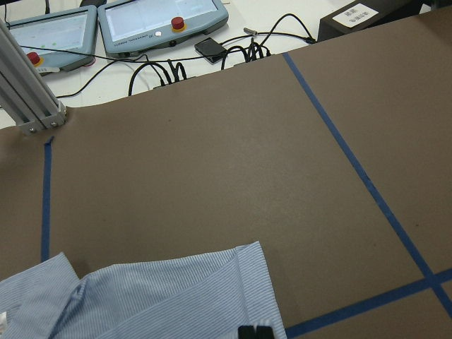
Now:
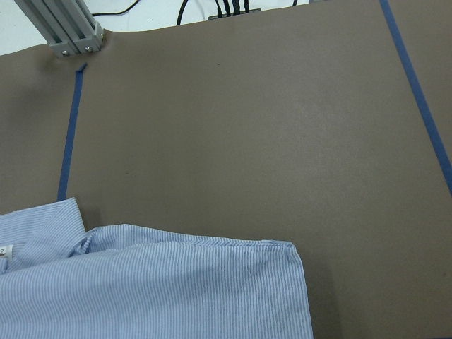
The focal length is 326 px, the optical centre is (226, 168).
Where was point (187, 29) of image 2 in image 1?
[139, 97]
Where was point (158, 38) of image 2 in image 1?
[115, 108]
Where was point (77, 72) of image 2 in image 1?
[45, 144]
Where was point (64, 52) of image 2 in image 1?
[32, 130]
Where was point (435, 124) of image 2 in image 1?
[343, 138]
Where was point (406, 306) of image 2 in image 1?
[353, 275]
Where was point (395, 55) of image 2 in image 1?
[304, 94]
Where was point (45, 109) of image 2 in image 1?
[18, 181]
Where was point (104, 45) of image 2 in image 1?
[68, 119]
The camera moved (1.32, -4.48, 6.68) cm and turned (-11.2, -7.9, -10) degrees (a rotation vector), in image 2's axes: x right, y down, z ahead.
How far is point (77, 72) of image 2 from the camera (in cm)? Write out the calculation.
In image 1: (45, 144)
Lens distortion: small
With the camera's turn undone = (45, 144) rotated by (11.2, 7.9, 10) degrees = (106, 55)
Shift in x = 106 - 77 = 29 px
Pixels from centre = 106 - 226 = -120 px
Depth = (focal length * move right - pixels from centre * move ahead) / shift = (326 * 1.32 - (-120) * 6.68) / 29 = (430.32 - (-801.6)) / 29 = 1231.92 / 29 = 42.5 cm
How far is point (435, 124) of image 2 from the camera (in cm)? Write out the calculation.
In image 1: (343, 138)
Lens distortion: small
With the camera's turn undone = (343, 138) rotated by (11.2, 7.9, 10) degrees = (411, 95)
Shift in y = 95 - 124 = -29 px
Pixels from centre = 95 - 168 = -73 px
Depth = (focal length * move down - pixels from centre * move ahead) / shift = (326 * (-4.48) - (-73) * 6.68) / (-29) = (-1460.48 - (-487.64)) / (-29) = -972.84 / (-29) = 33.5 cm
